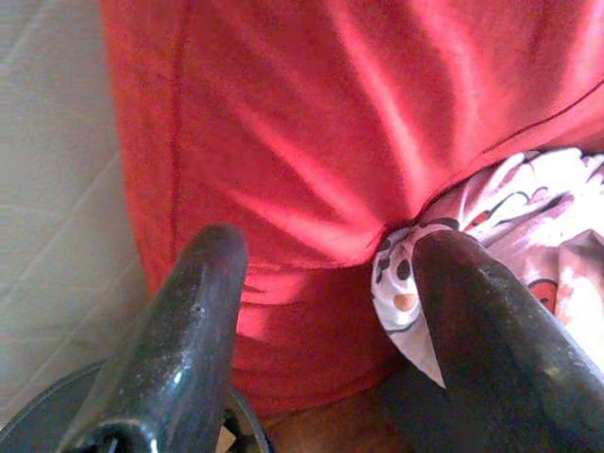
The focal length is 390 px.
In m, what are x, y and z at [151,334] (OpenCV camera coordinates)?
(-0.024, 0.017, 0.060)

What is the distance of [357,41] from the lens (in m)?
0.139

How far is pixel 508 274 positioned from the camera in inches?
2.95

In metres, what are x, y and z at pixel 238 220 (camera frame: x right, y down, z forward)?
(-0.040, -0.004, 0.243)

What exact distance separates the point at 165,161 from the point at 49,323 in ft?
1.344

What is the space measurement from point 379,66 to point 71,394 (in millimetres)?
493

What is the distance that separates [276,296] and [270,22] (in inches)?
11.90

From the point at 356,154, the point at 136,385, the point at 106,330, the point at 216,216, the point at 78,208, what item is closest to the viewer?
the point at 136,385

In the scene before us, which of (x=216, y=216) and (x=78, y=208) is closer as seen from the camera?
(x=216, y=216)

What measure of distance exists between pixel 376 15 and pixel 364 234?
0.233 m

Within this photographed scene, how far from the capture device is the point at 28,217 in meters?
0.359

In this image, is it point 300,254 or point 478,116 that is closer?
point 478,116

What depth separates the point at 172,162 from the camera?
20.2 centimetres

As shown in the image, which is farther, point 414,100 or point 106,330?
point 106,330

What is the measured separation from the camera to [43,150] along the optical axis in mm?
318

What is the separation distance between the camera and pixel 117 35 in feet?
0.515

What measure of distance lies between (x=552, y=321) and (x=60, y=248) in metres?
0.455

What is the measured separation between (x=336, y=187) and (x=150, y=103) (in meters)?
0.113

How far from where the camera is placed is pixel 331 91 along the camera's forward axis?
0.158m

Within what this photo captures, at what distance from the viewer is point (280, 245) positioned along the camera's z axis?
285 mm

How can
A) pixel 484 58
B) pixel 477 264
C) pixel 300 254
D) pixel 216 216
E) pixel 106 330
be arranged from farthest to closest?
pixel 106 330 > pixel 300 254 > pixel 216 216 > pixel 484 58 > pixel 477 264

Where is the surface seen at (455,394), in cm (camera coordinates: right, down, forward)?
(3.2, 3.5, 7.9)

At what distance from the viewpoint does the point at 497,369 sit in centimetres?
6.3
